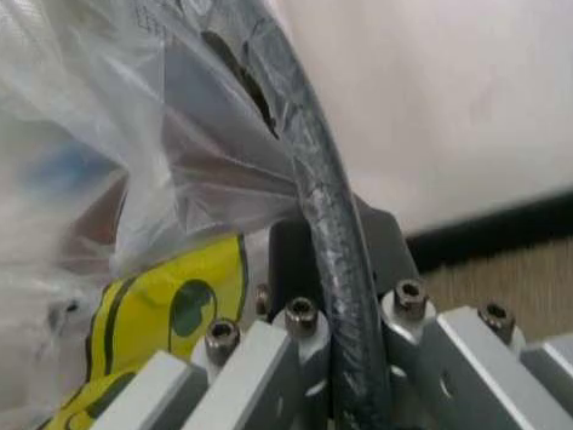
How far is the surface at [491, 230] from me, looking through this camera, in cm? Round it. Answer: ~46 centimetres
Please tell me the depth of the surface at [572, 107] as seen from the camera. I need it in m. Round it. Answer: ~0.40 metres
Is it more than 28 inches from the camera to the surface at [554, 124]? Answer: no
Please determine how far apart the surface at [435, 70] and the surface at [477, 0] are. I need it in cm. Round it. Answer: ~6 centimetres
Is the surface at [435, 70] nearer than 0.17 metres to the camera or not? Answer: no
